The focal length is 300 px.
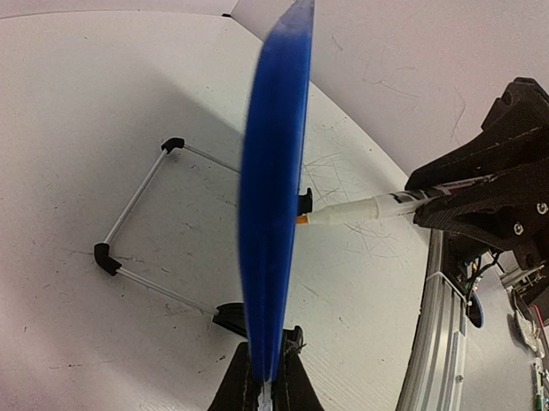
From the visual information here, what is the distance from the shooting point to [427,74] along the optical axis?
586mm

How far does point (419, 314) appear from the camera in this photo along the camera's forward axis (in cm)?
37.7

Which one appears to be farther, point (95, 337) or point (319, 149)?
point (319, 149)

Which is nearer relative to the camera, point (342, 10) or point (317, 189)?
point (317, 189)

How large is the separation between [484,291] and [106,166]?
0.74 m

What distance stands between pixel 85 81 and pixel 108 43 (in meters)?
0.11

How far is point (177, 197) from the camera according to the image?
270 millimetres

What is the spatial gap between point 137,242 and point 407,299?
347 millimetres

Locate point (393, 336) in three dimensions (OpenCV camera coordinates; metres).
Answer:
(0.141, 0.156, 0.318)

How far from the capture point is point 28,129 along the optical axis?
0.687 feet

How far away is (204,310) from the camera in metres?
0.22

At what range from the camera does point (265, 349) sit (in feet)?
0.22

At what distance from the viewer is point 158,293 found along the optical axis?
0.21m

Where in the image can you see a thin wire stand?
(132, 202)

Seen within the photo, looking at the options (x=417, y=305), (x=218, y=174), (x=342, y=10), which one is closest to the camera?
(x=218, y=174)

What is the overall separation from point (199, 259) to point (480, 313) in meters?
0.54

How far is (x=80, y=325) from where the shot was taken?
159 mm

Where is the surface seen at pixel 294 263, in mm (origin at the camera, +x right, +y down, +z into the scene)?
(21, 60, 306)
